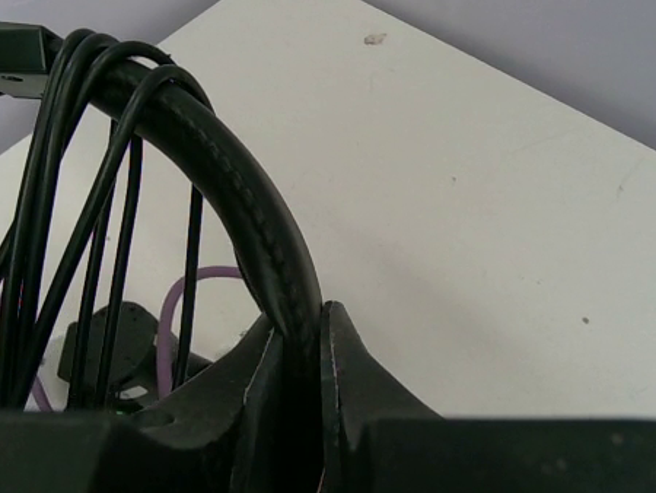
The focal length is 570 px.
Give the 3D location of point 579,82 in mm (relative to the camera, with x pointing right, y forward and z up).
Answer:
(290, 654, 189)

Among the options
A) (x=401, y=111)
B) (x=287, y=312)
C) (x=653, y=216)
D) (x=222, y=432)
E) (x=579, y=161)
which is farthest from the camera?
(x=401, y=111)

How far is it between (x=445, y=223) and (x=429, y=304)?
0.318 ft

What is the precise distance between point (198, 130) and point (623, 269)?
1.771 feet

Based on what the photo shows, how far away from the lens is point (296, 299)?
0.12 metres

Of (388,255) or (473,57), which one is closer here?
(388,255)

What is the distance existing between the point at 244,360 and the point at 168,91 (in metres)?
0.06

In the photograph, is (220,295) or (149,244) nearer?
(220,295)

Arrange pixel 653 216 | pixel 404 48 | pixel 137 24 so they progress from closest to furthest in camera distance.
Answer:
pixel 653 216, pixel 404 48, pixel 137 24

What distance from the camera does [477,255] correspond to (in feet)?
1.93

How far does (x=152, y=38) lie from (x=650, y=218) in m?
0.74

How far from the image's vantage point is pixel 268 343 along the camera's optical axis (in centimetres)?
11.6

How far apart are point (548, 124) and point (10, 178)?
69.2cm

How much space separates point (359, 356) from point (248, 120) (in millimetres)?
675

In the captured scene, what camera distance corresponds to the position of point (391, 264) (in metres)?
0.60

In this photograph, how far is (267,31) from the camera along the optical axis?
2.755 feet

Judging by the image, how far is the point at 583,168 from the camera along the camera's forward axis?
0.62m

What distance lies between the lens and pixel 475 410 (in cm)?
50.8

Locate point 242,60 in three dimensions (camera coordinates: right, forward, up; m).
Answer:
(-0.121, 0.815, 0.265)

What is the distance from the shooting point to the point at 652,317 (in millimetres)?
524

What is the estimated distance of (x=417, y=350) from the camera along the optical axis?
0.55m

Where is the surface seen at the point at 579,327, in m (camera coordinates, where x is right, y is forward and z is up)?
(0.236, 0.531, -0.076)

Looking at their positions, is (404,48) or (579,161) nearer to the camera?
(579,161)
